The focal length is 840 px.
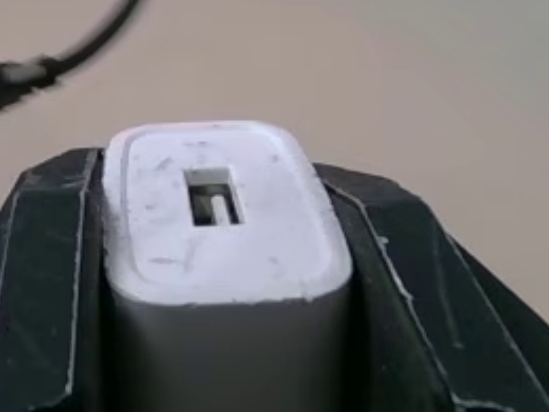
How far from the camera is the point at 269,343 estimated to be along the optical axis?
2.86 inches

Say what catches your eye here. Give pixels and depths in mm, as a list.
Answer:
- white charger (224, 252): 75 mm

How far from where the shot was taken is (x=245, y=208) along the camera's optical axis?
8.0 centimetres

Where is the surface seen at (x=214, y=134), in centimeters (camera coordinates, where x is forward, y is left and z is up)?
(9.0, 0.7, 0.8)

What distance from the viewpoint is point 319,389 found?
77 millimetres

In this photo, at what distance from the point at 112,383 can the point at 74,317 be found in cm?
1.3

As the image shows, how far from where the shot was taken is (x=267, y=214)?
0.261 feet

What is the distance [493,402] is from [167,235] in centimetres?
2.9

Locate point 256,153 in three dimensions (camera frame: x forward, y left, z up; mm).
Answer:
(88, 2, 6)

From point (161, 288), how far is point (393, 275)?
0.019 metres

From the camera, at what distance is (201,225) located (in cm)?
8.3

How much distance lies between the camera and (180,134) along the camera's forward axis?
0.294ft

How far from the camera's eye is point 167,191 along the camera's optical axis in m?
0.081

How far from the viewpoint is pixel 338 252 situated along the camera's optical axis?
0.077 meters
